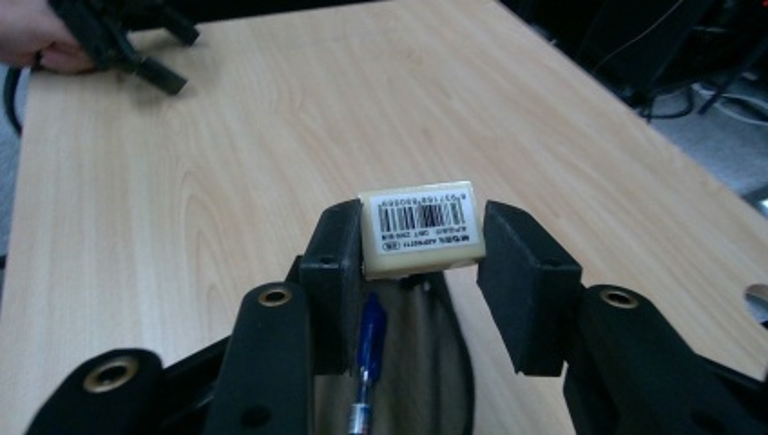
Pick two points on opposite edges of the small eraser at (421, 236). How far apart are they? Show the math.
Actual size ~ 2.2 cm
Edge pixels: (416, 188), (426, 271)
Size in pixels = sqrt((426 - 416)**2 + (271 - 188)**2) = 84 px
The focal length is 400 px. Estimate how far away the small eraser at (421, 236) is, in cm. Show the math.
Distance from the camera = focal length * actual size / size in pixels = 400 * 2.2 / 84 = 10.5 cm
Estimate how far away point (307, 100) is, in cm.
41.1
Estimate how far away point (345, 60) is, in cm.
46.2
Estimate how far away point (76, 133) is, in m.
0.36
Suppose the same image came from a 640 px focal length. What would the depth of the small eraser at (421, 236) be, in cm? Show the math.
Distance from the camera = focal length * actual size / size in pixels = 640 * 2.2 / 84 = 16.8 cm
